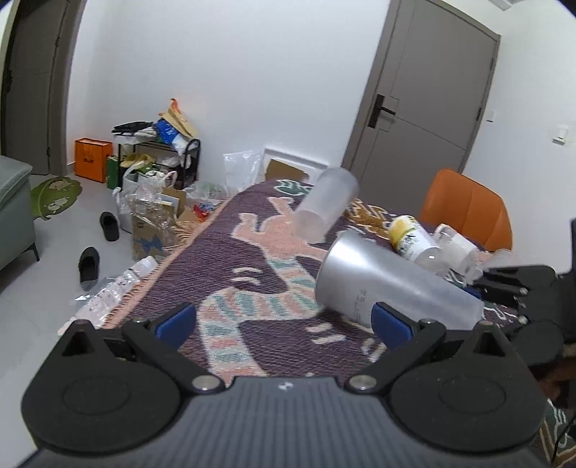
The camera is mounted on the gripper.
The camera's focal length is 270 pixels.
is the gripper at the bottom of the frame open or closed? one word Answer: Open
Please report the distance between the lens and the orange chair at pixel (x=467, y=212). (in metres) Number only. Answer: 0.85
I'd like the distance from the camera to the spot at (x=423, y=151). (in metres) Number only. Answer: 1.60
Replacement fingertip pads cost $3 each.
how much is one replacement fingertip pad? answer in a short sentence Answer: One replacement fingertip pad costs $3.
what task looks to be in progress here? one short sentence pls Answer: A dark robotic gripper is holding or reaching for a pale cylindrical object over a table.
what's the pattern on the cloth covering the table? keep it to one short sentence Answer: It has stripes and ornate tan motifs on a dark purple background.
